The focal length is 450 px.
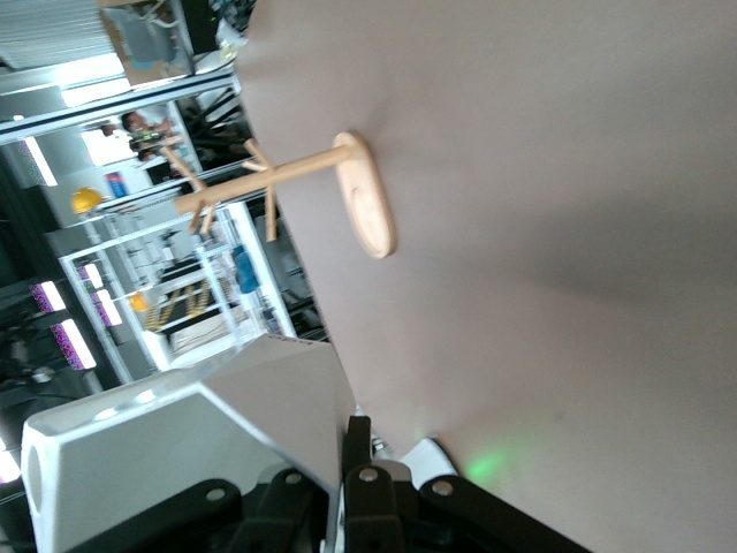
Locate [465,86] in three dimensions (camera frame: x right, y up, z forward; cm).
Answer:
(9.3, 18.8, 43.6)

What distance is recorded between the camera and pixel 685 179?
11.12 inches

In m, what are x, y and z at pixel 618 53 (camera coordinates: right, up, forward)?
(0.162, 0.147, 0.289)

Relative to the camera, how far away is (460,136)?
473 millimetres

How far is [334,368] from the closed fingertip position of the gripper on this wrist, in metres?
0.026

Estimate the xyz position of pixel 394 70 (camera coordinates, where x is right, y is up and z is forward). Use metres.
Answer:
(0.028, 0.251, 0.536)

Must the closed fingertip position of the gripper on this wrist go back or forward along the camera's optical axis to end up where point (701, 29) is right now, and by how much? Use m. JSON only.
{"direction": "forward", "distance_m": 0.081}

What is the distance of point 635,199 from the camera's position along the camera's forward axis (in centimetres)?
32.0

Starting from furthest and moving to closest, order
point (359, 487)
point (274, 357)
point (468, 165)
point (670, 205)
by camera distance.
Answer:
point (468, 165)
point (670, 205)
point (274, 357)
point (359, 487)

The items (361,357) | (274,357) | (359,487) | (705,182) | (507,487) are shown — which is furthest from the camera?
(361,357)

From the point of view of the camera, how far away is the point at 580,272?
39.4 centimetres

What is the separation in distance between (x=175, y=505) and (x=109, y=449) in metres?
0.044

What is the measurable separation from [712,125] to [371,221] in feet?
1.766

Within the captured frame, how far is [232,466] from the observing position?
0.149 meters

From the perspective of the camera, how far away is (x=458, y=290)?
604 mm

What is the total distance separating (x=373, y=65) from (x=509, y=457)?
58.6 centimetres

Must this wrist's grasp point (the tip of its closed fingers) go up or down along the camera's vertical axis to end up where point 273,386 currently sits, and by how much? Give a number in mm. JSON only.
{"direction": "up", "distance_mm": 24}

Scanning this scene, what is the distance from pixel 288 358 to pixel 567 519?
1.904ft

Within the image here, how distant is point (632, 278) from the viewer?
1.140ft

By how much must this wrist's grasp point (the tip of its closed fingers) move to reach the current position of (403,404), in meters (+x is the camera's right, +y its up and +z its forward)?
(0.086, -0.235, 0.873)

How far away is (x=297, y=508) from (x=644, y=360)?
360 mm

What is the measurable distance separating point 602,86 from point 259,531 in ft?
1.119

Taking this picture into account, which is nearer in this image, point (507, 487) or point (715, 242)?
point (715, 242)

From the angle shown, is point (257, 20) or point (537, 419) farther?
point (257, 20)

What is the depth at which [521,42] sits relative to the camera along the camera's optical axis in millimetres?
356

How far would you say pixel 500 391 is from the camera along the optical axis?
0.608 m

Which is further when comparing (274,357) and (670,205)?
(670,205)
